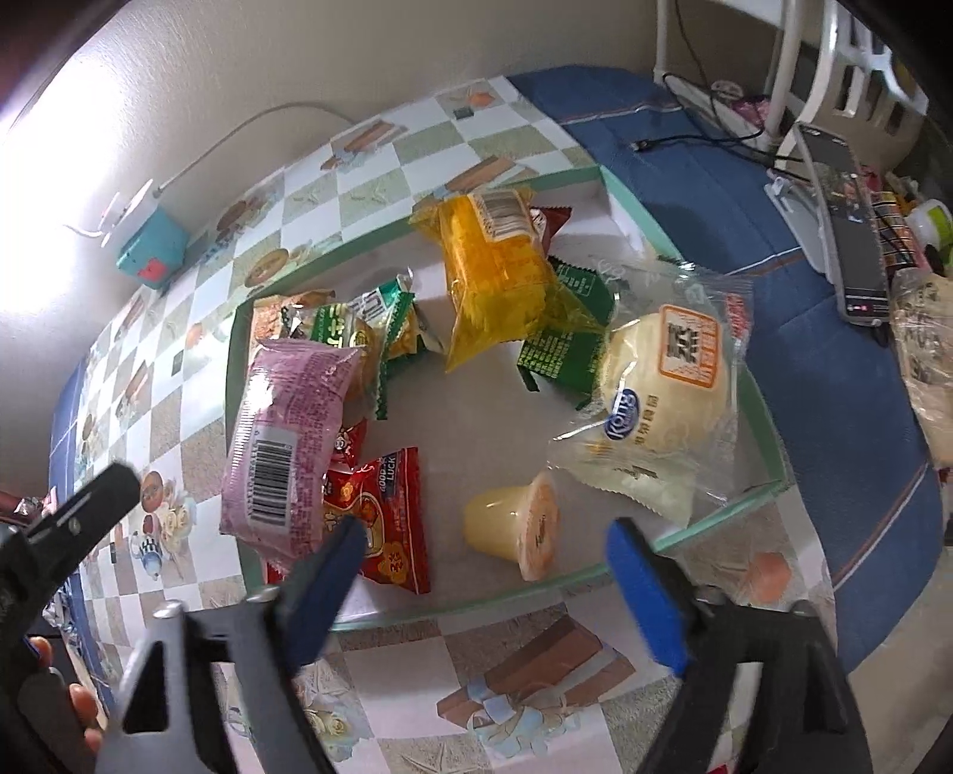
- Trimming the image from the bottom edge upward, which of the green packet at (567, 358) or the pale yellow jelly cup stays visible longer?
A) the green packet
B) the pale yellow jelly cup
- A) the green packet
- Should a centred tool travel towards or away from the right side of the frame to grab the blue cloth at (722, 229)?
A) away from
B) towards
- B) towards
